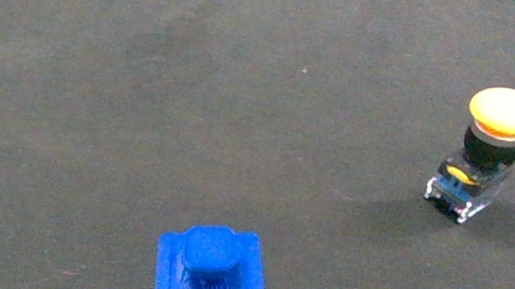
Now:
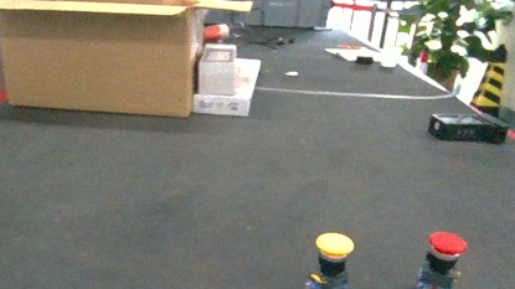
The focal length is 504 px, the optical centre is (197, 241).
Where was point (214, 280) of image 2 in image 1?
[264, 177]
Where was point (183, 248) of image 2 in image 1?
[202, 115]
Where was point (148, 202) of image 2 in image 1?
[136, 33]
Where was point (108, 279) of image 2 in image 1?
[83, 186]
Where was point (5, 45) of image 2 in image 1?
out of view
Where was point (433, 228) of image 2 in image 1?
out of view
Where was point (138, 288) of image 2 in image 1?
[136, 200]
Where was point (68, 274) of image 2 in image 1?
[14, 180]
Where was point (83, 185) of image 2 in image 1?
[30, 8]
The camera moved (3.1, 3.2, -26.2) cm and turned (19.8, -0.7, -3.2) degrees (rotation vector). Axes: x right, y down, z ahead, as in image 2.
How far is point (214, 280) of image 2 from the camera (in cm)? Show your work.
Match in image 1: (264, 177)
Lens distortion: small
Corrected for the turn = (264, 177) rotated by (-19.8, 0.7, 3.2) degrees = (270, 357)
Shift in y = 357 − 280 = 77 px
Pixels from centre = 357 − 241 = 116 px
Depth = (focal length × move down − pixels from centre × move ahead) ÷ shift = (504 × 3.2 − 116 × (-26.2)) ÷ 77 = (1612.8 − (-3039.2)) ÷ 77 = 4652 ÷ 77 = 60.4 cm
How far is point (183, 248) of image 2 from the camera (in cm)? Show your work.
Match in image 1: (202, 115)
Lens distortion: small
Corrected for the turn = (202, 115) rotated by (-19.8, 0.7, 3.2) degrees = (210, 292)
Shift in y = 292 − 248 = 44 px
Pixels from centre = 292 − 241 = 51 px
Depth = (focal length × move down − pixels from centre × move ahead) ÷ shift = (504 × 3.2 − 51 × (-26.2)) ÷ 44 = (1612.8 − (-1336.2)) ÷ 44 = 2949 ÷ 44 = 67.0 cm
